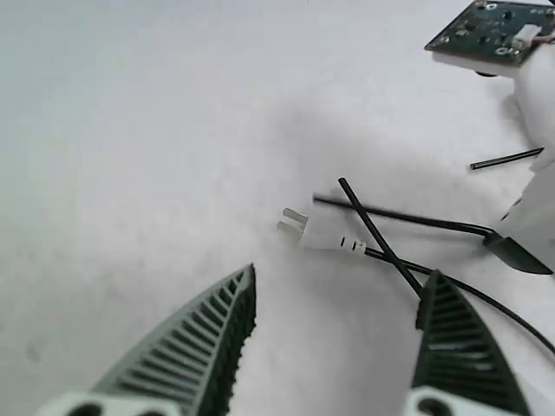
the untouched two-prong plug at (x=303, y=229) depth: 24.7 centimetres
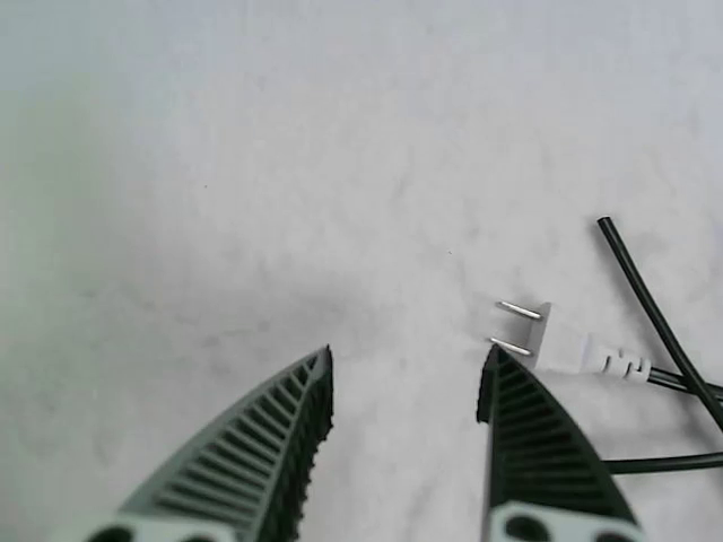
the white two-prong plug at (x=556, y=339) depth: 16.9 centimetres
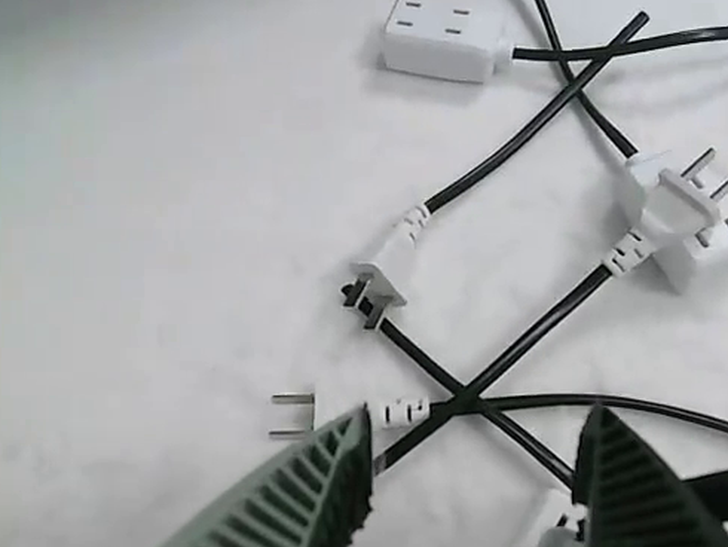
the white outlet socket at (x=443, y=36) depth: 29.5 centimetres
